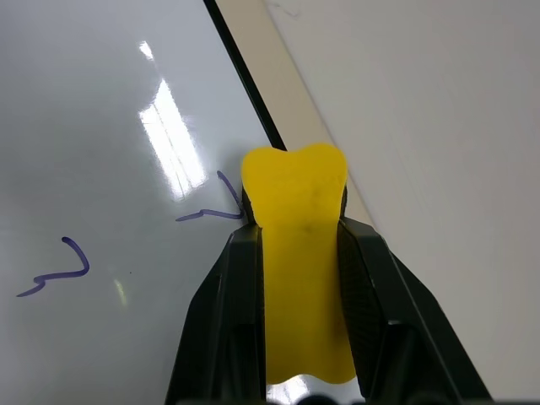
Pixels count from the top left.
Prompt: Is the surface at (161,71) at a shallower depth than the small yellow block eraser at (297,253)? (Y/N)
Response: N

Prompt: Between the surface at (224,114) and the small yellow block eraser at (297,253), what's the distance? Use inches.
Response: 2.2 inches

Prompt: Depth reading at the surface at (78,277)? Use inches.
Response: 4.0 inches

